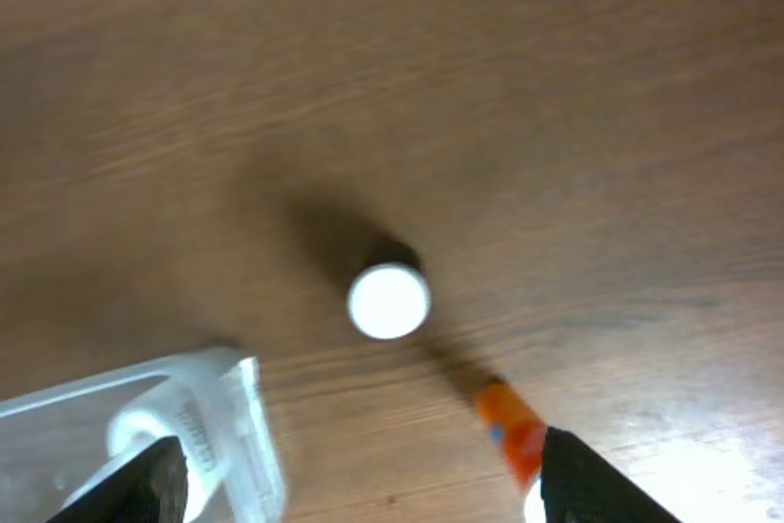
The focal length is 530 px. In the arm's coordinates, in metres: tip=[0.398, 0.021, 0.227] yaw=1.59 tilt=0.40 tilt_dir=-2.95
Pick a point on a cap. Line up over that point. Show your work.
Cap: at (389, 301)
Spot straight below the gripper: (371, 318)
Error right in the picture: about 0.009 m
Error up in the picture: about 0.020 m
Picture right, in the arm's axes = (cos(yaw), sin(yaw)) = (cos(1.59), sin(1.59)) = (-0.019, 1.000)
Picture up, in the arm's axes = (-sin(yaw), cos(yaw)) = (-1.000, -0.019)
Move = error right * picture right + error up * picture up = 0.009 * (-0.019, 1.000) + 0.020 * (-1.000, -0.019) = (-0.020, 0.009) m
New position = tip + move = (0.398, 0.021) + (-0.020, 0.009) = (0.378, 0.030) m
Distance to move = sqrt((-0.020)^2 + 0.009^2) = 0.022 m
Already lined up (within 0.02 m)? 0.022 >= 0.02, so no
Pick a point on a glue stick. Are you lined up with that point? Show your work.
Glue stick: at (510, 430)
Spot straight below the gripper: (371, 318)
Error right in the picture: about 0.069 m
Error up in the picture: about -0.045 m
Picture right, in the arm's axes = (cos(yaw), sin(yaw)) = (cos(1.59), sin(1.59)) = (-0.019, 1.000)
Picture up, in the arm's axes = (-sin(yaw), cos(yaw)) = (-1.000, -0.019)
Move = error right * picture right + error up * picture up = 0.069 * (-0.019, 1.000) + (-0.045) * (-1.000, -0.019) = (0.044, 0.070) m
New position = tip + move = (0.398, 0.021) + (0.044, 0.070) = (0.442, 0.091) m
Distance to move = sqrt(0.044^2 + 0.070^2) = 0.083 m
Lined up (within 0.02 m)? 0.083 >= 0.02, so no
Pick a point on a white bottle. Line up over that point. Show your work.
White bottle: at (200, 450)
Spot straight below the gripper: (371, 318)
Error right in the picture: about -0.077 m
Error up in the picture: about -0.053 m
Picture right, in the arm's axes = (cos(yaw), sin(yaw)) = (cos(1.59), sin(1.59)) = (-0.019, 1.000)
Picture up, in the arm's axes = (-sin(yaw), cos(yaw)) = (-1.000, -0.019)
Move = error right * picture right + error up * picture up = -0.077 * (-0.019, 1.000) + (-0.053) * (-1.000, -0.019) = (0.054, -0.076) m
New position = tip + move = (0.398, 0.021) + (0.054, -0.076) = (0.452, -0.055) m
Distance to move = sqrt(0.054^2 + (-0.076)^2) = 0.093 m
Already lined up (within 0.02 m)? 0.093 >= 0.02, so no
